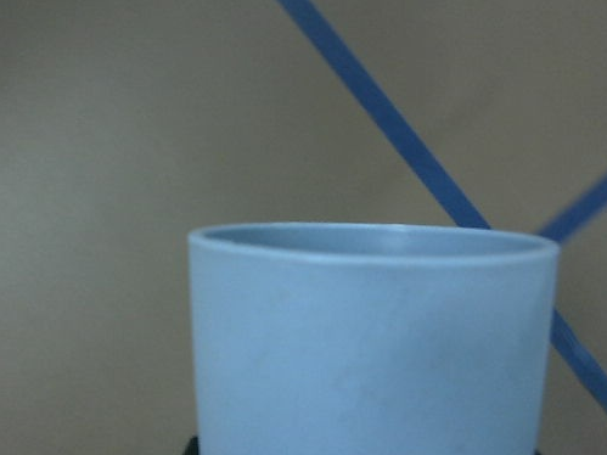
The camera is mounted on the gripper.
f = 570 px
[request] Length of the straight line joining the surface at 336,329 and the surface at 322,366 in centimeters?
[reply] 0.8cm
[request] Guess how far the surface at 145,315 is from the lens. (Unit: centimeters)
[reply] 21.9cm
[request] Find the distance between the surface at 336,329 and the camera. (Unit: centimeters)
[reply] 9.9cm
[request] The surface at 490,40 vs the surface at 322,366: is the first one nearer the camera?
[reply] No
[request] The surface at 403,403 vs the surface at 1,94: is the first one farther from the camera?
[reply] No
